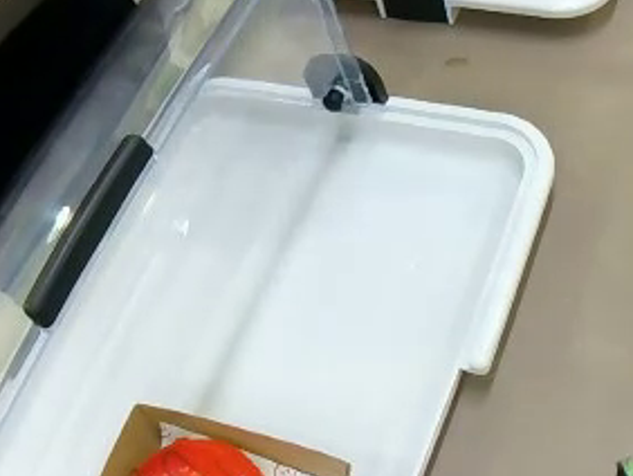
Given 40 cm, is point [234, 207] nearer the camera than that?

No.

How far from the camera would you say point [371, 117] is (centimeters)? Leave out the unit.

56.3

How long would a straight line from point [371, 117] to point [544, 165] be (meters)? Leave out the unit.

0.130

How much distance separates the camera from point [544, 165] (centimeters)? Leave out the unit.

49.7

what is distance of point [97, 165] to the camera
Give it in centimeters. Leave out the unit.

37.6

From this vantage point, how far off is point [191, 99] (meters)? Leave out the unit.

0.398

